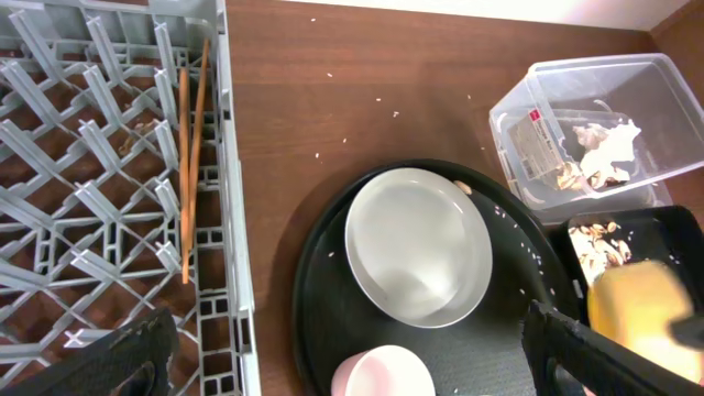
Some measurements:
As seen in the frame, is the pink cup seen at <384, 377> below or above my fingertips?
below
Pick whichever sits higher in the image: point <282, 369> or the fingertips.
the fingertips
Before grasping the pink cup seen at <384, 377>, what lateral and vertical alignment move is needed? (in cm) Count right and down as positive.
[2.5, 17.9]
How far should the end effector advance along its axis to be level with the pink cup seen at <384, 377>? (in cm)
12.0
